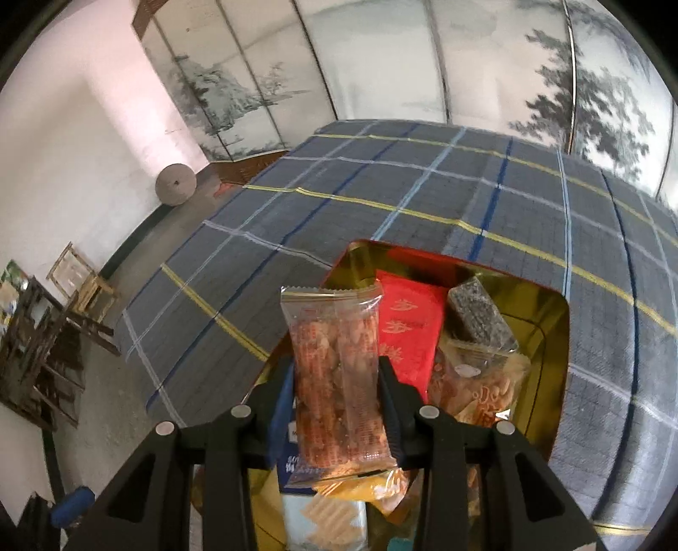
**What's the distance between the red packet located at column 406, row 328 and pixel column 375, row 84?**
1.070 metres

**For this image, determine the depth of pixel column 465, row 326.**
0.152 metres

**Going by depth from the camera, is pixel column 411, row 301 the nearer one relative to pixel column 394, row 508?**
nope

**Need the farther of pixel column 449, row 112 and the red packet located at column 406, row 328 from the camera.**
pixel column 449, row 112

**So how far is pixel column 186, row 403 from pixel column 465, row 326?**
0.252 metres

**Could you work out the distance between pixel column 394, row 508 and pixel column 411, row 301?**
0.135 metres

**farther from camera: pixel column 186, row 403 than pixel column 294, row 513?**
yep

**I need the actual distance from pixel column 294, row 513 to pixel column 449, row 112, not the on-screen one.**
1.144 metres

